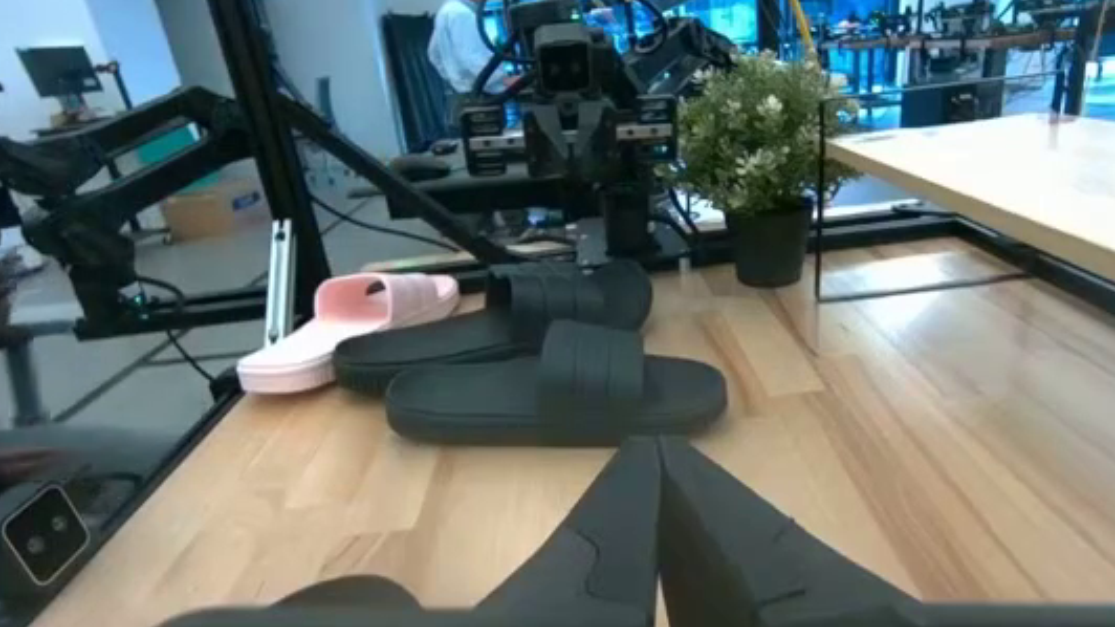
Prompt: On a mirror-reversed display of this view, which side of the black slide near (541, 292) would the pink slide near (367, 303) show up on, right or left? Answer in JSON.
Response: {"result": "right"}

Prompt: If this image were mirrored top-to-bottom, would the pink slide near (367, 303) then be to the right or left of the black slide near (541, 292)? Answer in JSON.
Response: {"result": "left"}

